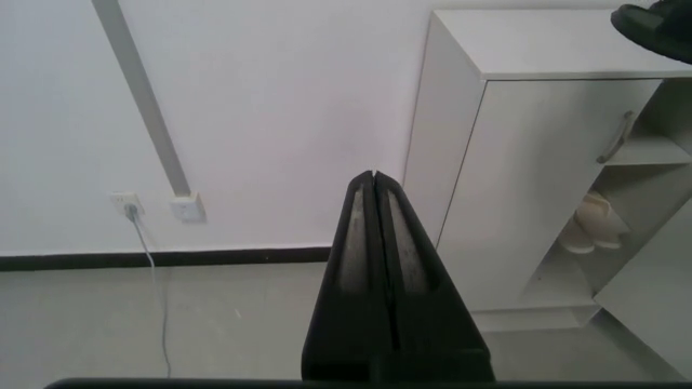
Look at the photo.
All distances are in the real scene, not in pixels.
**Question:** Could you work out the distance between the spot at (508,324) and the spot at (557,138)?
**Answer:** 677 mm

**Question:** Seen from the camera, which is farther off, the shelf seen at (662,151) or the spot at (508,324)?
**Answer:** the spot at (508,324)

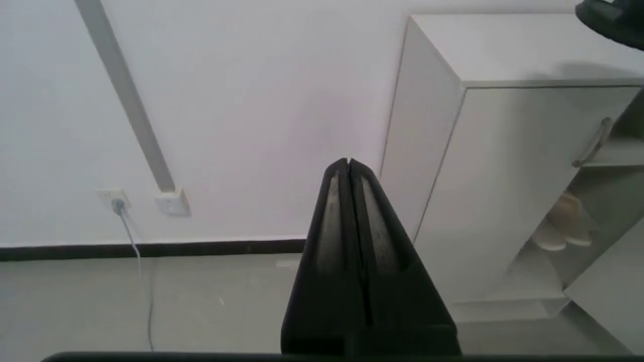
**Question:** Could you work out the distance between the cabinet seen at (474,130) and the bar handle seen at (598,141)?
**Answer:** 199 mm

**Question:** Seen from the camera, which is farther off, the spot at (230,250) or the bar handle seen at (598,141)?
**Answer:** the spot at (230,250)

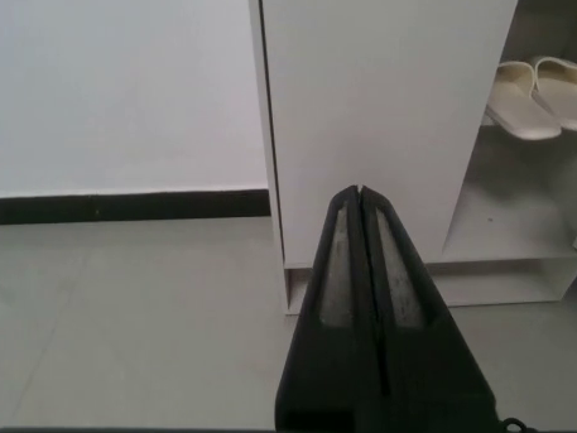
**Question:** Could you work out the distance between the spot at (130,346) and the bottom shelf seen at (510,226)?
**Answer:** 676 mm

